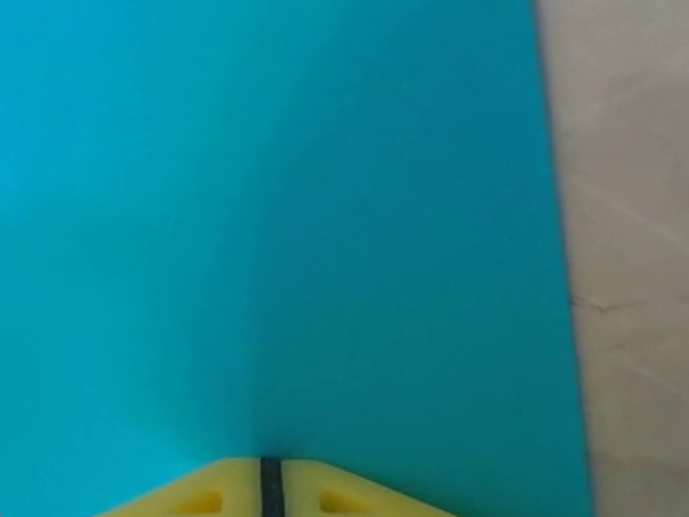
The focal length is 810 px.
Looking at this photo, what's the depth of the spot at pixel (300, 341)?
~8.1 centimetres
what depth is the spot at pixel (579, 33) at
~5.8 centimetres
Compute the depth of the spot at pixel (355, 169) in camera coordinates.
~6.9 centimetres
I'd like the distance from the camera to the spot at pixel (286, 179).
~7.3 centimetres
